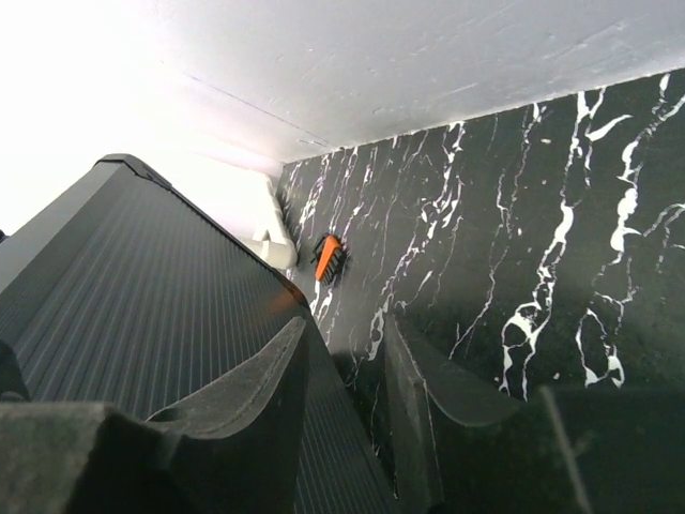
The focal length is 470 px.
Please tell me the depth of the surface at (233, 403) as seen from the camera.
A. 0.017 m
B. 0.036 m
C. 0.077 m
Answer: C. 0.077 m
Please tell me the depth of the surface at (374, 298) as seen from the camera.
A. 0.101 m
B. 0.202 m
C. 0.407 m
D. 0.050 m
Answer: C. 0.407 m
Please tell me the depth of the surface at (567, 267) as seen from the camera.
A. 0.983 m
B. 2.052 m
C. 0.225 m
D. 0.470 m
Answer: C. 0.225 m
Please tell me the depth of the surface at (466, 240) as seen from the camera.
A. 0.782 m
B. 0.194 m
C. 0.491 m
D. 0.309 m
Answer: D. 0.309 m
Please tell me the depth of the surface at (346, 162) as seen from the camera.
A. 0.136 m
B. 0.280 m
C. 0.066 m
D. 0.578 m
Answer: D. 0.578 m
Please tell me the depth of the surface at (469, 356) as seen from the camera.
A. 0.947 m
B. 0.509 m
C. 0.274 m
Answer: C. 0.274 m
